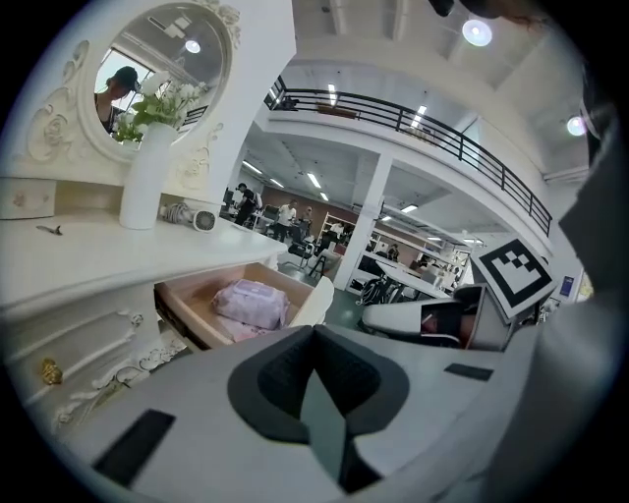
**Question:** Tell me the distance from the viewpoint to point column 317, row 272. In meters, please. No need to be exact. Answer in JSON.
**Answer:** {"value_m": 2.79}

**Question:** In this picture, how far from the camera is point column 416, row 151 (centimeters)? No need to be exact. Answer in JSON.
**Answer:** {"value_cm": 188}

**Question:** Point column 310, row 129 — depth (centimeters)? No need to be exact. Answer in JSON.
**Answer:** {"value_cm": 227}

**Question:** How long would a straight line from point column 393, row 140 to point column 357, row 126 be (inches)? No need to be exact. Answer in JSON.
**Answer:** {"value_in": 26}

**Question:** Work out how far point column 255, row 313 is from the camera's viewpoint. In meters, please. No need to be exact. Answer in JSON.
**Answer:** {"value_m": 0.29}

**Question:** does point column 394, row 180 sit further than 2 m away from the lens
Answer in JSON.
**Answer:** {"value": true}

